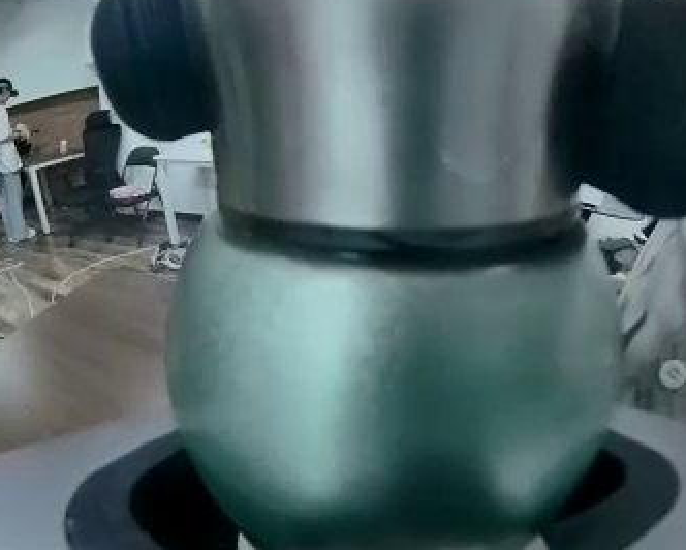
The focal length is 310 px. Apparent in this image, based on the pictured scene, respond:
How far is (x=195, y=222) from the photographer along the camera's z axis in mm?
3139

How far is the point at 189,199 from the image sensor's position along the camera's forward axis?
119.83 inches

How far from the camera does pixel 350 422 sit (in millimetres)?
60

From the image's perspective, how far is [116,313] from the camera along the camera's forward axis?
0.564 m

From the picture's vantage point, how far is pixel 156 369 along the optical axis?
453mm

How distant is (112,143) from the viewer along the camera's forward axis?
2.677 meters
